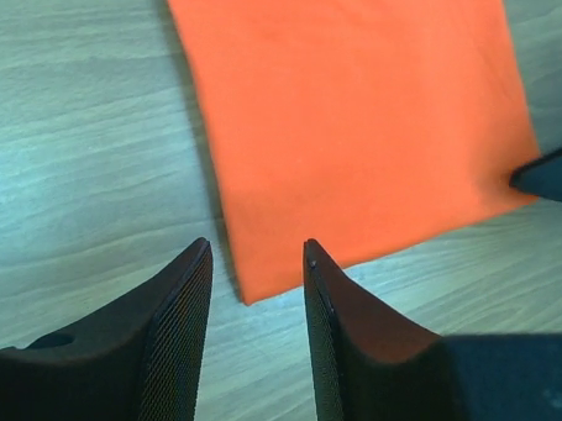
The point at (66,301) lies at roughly 9.3 inches from the camera.
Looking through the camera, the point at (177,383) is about 3.9 inches away.
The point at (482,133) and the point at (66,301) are 11.2 inches apart.
